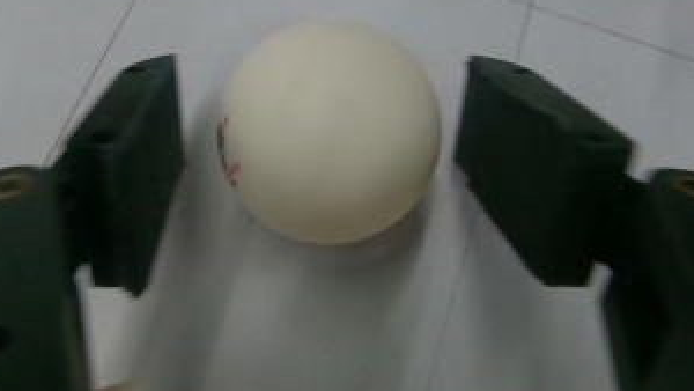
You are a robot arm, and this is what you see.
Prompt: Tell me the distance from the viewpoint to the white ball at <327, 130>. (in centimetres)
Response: The depth is 7.6 centimetres.

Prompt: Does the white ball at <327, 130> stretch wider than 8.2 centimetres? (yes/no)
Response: no

